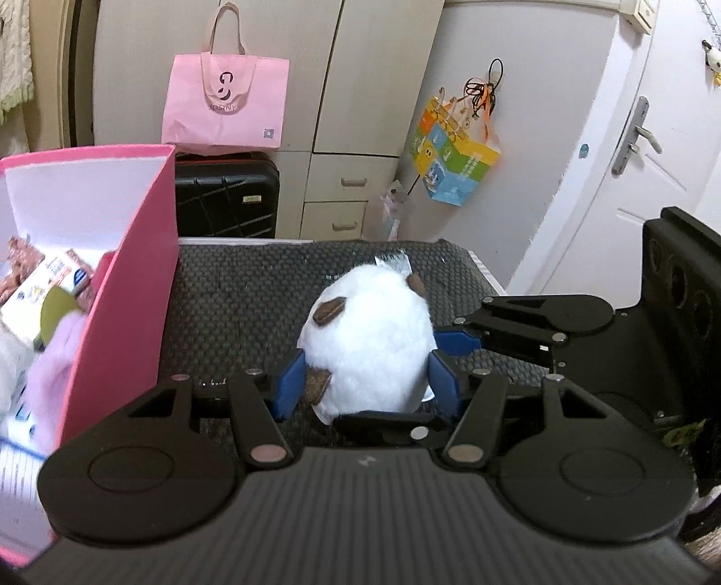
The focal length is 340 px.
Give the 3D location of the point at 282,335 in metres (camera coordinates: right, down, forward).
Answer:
(-0.064, 0.045, 0.253)

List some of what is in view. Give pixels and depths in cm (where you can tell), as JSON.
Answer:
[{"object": "colourful bag", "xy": [455, 167], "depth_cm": 78.2}, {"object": "black dotted mat", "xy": [244, 293], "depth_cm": 27.9}, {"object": "white door", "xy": [645, 147]}, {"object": "black suitcase", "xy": [225, 198], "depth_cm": 76.8}, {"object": "pink tote bag", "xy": [225, 104], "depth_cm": 70.8}, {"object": "round white plush toy", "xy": [370, 333], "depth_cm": 14.5}]

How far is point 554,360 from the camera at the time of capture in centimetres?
13.5

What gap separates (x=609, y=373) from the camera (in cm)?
11.5

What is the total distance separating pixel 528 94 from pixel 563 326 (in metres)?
0.745

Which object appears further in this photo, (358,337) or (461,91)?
(461,91)

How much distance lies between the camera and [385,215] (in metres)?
1.192

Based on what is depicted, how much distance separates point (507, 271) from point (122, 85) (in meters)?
1.140

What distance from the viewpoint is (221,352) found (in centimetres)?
22.6

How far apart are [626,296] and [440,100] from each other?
1.050 meters

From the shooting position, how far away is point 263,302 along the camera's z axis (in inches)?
10.85

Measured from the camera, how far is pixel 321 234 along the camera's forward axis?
4.178 ft

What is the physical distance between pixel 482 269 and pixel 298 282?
0.243 meters

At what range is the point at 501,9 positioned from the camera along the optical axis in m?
0.665

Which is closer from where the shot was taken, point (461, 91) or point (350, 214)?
point (461, 91)

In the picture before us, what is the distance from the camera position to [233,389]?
3.44 inches

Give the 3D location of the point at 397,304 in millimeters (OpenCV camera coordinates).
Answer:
(15, 13, 153)

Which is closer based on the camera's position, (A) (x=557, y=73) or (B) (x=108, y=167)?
(B) (x=108, y=167)
